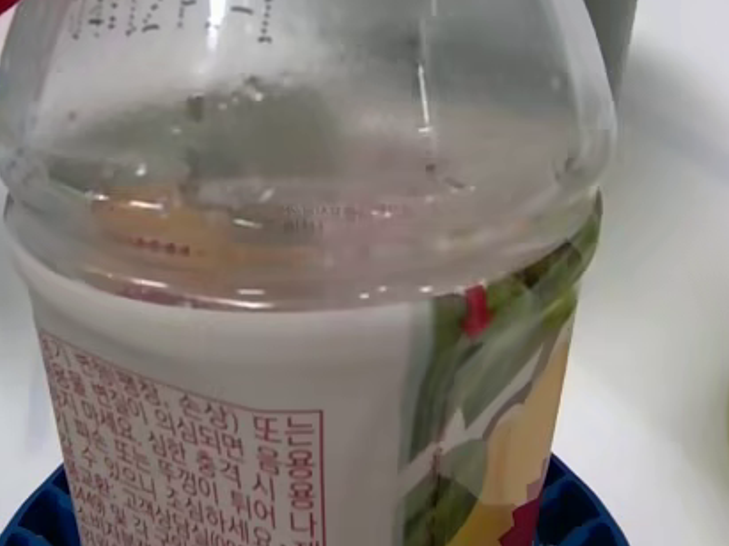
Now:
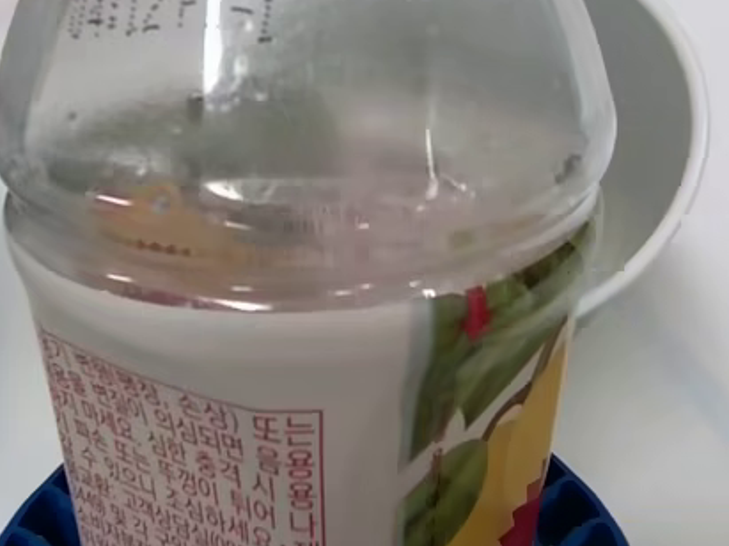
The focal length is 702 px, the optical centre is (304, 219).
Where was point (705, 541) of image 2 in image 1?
out of view
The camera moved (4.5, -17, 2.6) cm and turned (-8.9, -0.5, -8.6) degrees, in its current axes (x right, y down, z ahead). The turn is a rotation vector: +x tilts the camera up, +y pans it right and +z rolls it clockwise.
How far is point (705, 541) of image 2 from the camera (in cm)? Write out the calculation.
Match in image 1: out of view, so can't triangulate
Estimated depth ≈ 39.0 cm
